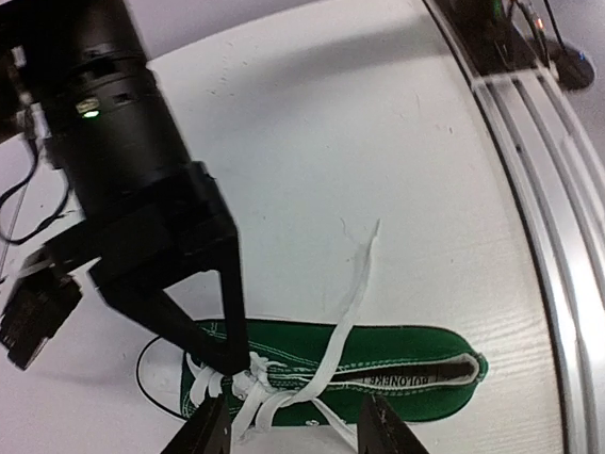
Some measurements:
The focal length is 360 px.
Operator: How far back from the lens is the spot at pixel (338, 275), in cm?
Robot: Around 28.8 cm.
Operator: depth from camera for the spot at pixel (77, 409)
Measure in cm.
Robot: Around 30.3 cm.
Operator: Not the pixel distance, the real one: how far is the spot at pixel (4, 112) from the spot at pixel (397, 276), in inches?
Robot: Around 10.6 in.
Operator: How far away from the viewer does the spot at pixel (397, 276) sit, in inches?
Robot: Around 10.7 in.
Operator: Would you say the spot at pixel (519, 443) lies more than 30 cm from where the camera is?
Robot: No.
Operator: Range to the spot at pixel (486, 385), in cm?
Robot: Around 21.7 cm.
